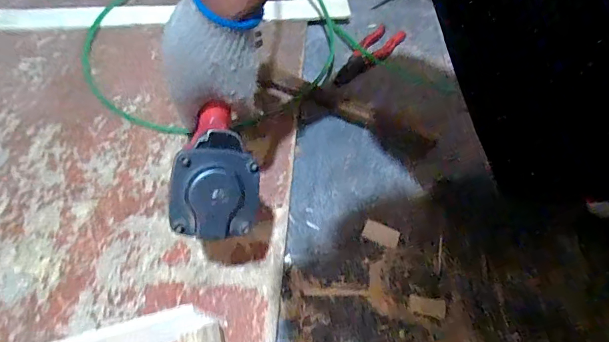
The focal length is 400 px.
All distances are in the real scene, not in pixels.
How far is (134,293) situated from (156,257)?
47 millimetres

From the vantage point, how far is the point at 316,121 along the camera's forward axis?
63.6 centimetres

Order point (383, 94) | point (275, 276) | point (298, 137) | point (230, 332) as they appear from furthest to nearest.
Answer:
point (383, 94) > point (298, 137) > point (275, 276) > point (230, 332)

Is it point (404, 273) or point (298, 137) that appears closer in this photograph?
point (404, 273)

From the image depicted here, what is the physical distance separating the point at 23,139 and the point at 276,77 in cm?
40.1

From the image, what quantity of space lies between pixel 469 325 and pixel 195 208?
332mm

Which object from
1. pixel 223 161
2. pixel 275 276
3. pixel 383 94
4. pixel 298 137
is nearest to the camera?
pixel 223 161

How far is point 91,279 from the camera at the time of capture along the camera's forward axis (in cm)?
46.2

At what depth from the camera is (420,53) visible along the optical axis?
755 mm

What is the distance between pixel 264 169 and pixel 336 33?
35.7cm

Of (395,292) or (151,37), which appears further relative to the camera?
(151,37)

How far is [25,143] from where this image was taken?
596 millimetres

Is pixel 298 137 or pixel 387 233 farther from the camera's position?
pixel 298 137

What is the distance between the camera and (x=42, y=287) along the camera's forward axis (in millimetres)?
457

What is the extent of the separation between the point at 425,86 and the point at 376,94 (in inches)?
3.52

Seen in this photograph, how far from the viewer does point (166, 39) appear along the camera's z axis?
0.340 m

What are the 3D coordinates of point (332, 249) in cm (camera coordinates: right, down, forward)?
(3.6, 10.0, 50.6)

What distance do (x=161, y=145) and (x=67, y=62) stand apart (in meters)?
0.309

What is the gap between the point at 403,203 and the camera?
543 millimetres

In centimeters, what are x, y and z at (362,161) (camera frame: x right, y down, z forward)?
(8.7, -1.5, 59.5)

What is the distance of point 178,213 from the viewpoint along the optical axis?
1.109 feet

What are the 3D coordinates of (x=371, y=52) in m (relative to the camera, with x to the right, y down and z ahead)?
(0.126, -0.222, 0.741)

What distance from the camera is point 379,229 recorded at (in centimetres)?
52.2
